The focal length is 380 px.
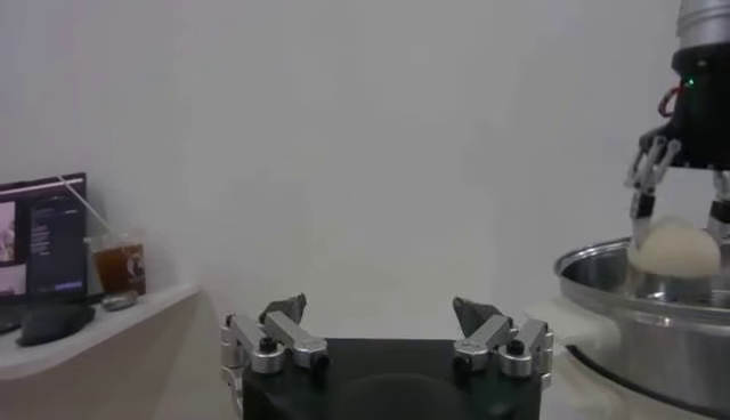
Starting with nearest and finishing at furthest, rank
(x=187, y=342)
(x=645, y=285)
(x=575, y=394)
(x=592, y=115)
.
(x=575, y=394) < (x=645, y=285) < (x=592, y=115) < (x=187, y=342)

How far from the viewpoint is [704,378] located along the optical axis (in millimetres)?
249

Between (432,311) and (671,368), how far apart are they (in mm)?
465

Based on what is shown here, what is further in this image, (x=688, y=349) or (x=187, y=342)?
(x=187, y=342)

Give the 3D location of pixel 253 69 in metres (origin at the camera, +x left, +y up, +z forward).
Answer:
(0.209, 0.262, 0.689)

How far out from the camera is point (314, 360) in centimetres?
15.1

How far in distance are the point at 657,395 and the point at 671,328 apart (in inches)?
2.19

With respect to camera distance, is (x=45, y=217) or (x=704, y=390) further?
(x=45, y=217)

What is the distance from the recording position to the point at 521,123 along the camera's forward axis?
667 millimetres

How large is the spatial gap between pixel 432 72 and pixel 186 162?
49.1cm

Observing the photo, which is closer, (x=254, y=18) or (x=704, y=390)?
(x=704, y=390)

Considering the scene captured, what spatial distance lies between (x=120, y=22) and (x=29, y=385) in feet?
2.42

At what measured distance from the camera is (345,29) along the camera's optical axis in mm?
672

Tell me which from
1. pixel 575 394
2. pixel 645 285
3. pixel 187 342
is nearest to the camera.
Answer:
pixel 575 394

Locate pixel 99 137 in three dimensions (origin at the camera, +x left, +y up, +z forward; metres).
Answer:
(0.520, 0.144, 0.724)

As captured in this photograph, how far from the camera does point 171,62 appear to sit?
0.70 metres

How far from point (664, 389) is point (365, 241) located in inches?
19.45

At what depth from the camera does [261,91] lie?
2.272 feet

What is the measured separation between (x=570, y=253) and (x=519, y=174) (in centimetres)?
26.2

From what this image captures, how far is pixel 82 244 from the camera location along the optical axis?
0.71 meters

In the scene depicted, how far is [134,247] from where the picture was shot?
0.67 m

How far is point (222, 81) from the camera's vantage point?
2.282ft

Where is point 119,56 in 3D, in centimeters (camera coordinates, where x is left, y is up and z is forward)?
(46.9, 29.3, 70.3)
